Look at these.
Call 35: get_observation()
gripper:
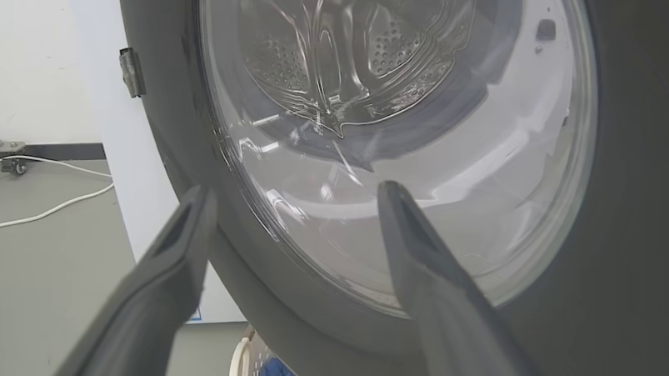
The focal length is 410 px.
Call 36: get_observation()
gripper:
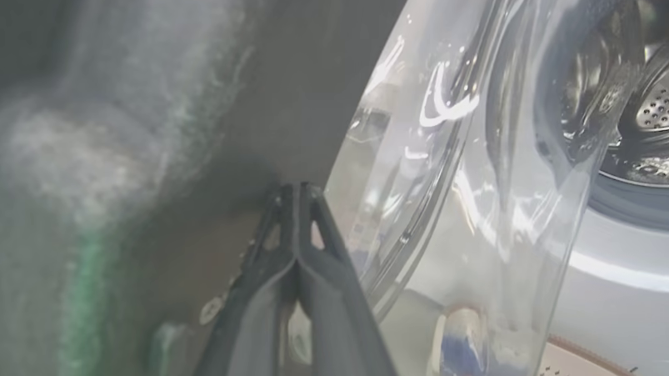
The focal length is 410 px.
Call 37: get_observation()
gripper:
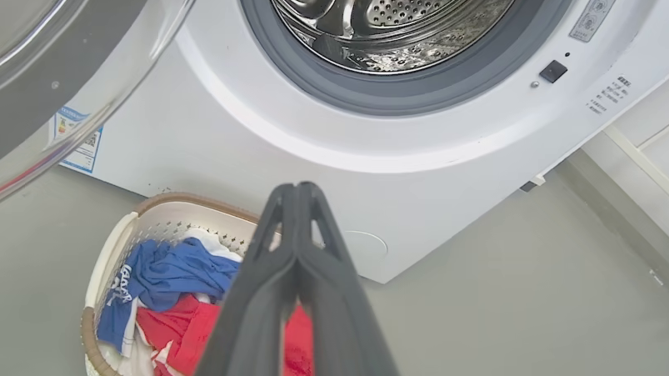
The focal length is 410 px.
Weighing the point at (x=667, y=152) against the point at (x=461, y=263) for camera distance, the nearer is the point at (x=461, y=263).
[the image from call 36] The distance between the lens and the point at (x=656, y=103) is 30in.
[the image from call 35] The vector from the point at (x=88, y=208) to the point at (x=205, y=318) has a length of 20in.
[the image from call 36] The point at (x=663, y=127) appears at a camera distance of 30in.
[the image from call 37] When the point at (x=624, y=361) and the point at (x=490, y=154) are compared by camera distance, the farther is the point at (x=624, y=361).
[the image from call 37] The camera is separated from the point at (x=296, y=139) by 21in.
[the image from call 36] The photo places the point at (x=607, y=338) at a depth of 24in.
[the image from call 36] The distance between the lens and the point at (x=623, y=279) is 21in.
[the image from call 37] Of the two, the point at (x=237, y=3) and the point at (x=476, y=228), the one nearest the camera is the point at (x=237, y=3).
